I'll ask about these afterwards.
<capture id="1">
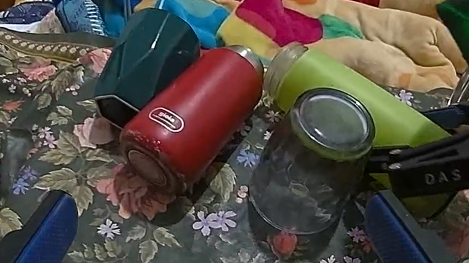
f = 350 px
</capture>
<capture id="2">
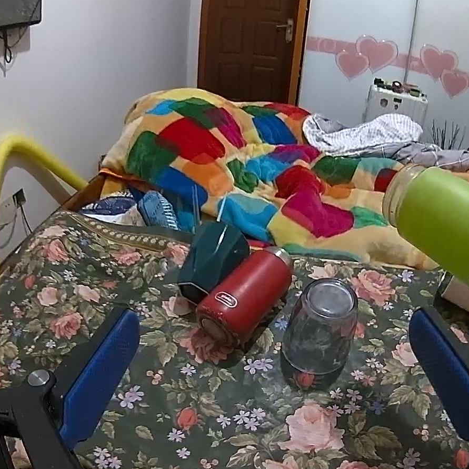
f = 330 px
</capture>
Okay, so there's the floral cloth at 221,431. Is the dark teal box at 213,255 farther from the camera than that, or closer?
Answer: farther
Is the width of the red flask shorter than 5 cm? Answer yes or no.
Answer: no
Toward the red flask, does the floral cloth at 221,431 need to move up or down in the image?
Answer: up
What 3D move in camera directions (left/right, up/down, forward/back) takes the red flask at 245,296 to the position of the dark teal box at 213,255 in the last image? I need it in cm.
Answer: left 4 cm, then up 4 cm, then forward 4 cm
